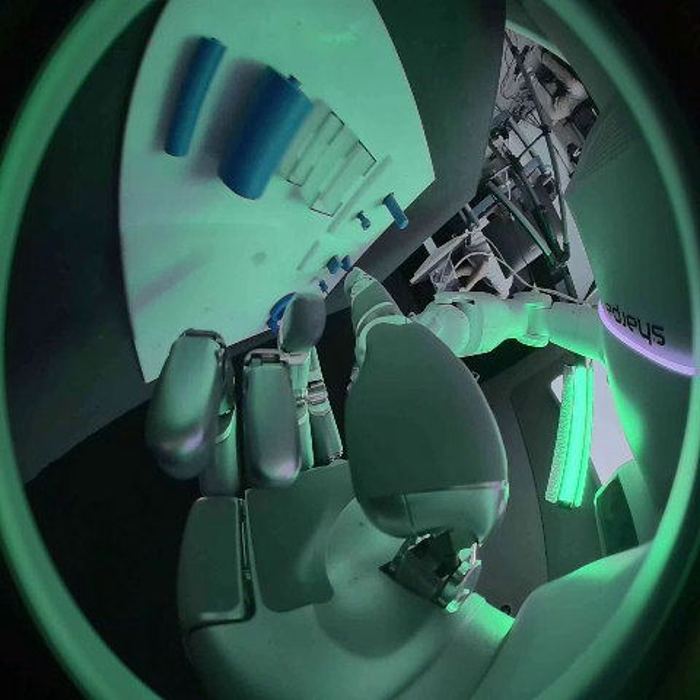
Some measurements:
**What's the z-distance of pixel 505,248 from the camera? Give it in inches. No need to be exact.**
43 inches

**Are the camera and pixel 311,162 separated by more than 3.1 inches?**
yes

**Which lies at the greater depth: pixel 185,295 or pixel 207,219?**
pixel 185,295

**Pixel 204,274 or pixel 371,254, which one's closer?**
pixel 204,274

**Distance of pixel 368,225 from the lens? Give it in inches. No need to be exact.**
10 inches

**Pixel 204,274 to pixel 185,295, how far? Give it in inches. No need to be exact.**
1 inch

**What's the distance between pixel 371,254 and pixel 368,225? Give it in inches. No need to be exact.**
8 inches

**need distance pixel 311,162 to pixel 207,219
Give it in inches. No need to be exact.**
3 inches

